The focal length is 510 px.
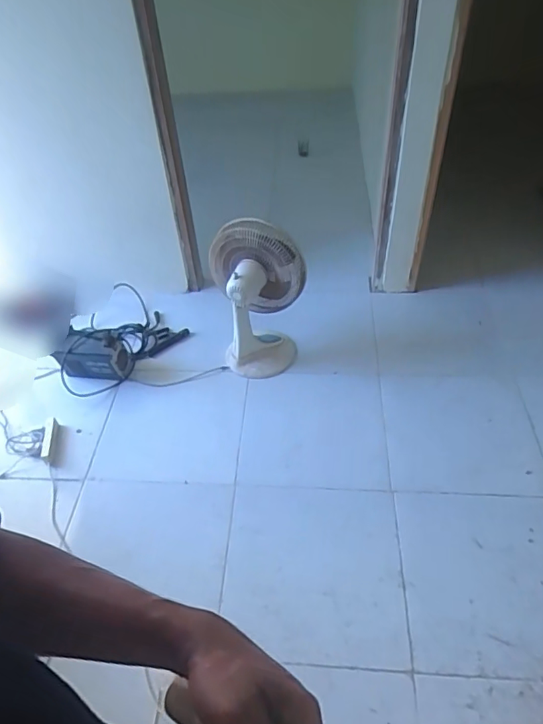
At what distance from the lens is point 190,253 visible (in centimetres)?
216.4

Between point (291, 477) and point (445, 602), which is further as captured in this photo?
point (291, 477)

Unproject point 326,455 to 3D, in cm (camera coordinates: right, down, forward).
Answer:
(18.4, 31.1, 169.5)

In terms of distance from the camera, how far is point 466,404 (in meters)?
1.830

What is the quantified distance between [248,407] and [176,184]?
901 mm

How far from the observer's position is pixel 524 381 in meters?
1.895

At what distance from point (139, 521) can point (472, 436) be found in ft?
3.718

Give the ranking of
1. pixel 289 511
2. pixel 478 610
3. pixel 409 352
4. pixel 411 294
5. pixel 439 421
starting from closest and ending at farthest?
pixel 478 610, pixel 289 511, pixel 439 421, pixel 409 352, pixel 411 294

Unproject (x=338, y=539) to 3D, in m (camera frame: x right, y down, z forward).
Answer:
(0.197, 0.521, 1.494)

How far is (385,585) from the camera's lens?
1397 millimetres

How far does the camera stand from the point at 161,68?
1655mm

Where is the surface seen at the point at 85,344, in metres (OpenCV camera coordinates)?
(-0.683, -0.063, 1.873)

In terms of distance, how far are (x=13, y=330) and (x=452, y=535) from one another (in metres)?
2.035

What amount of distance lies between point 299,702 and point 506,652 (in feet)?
3.963

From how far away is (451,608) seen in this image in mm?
1351

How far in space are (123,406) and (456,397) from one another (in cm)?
125.1

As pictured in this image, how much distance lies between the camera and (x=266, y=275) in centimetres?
177.5

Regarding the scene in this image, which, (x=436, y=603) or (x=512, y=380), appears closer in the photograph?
(x=436, y=603)

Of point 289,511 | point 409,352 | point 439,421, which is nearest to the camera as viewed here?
point 289,511

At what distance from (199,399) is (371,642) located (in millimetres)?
1003

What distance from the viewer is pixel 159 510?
1.586m

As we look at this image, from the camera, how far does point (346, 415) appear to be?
1.804 meters

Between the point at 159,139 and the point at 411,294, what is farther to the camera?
the point at 411,294
